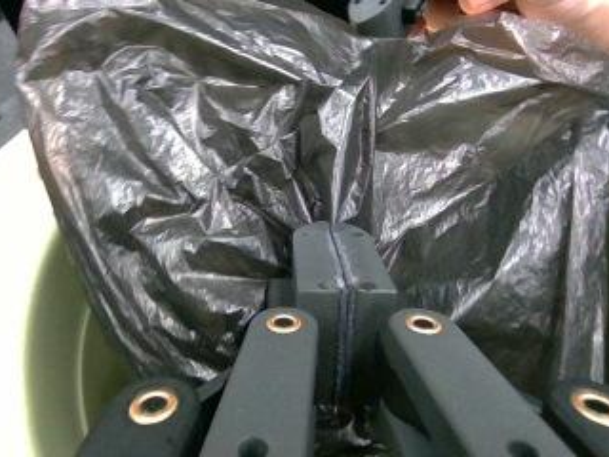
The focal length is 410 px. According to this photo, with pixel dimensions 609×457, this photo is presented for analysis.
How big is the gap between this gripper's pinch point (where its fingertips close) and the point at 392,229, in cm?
2.3

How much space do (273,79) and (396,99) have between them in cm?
4.5

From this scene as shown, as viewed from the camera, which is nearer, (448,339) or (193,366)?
(448,339)

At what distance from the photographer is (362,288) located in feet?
0.261

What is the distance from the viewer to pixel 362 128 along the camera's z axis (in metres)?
0.133

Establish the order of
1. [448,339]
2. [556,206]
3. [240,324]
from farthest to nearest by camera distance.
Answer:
[556,206] → [240,324] → [448,339]

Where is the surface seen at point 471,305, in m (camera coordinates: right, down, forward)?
(0.045, 0.021, 0.113)

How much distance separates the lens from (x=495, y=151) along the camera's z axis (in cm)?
13.7

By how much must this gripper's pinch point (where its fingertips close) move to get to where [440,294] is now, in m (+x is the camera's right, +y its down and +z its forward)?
(0.032, 0.011, 0.001)

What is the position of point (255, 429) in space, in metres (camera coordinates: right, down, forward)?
(-0.006, 0.024, 0.049)

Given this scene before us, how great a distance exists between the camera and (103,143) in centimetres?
11.6

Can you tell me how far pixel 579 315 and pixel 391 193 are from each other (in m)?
0.061

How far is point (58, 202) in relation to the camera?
105 millimetres

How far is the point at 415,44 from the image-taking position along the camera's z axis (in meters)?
0.159

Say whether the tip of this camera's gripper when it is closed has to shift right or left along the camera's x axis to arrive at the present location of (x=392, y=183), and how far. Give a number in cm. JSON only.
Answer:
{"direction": "right", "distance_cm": 2.2}

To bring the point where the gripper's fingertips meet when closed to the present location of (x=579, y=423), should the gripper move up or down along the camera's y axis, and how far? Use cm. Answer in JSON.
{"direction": "down", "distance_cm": 1.7}

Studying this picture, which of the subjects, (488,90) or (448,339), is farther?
(488,90)

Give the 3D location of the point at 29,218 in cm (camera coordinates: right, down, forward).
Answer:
(-27.4, -1.0, 40.1)

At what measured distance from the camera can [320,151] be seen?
0.124 m

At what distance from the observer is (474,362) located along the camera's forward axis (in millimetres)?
62

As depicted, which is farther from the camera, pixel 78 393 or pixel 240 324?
pixel 78 393

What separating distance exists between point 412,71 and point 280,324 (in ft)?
0.404

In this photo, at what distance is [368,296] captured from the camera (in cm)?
7.9

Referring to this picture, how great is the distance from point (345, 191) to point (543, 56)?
0.101 meters

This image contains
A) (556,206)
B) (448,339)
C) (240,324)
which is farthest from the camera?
(556,206)

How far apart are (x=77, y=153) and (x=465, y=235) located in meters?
0.113

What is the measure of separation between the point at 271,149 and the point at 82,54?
70 millimetres
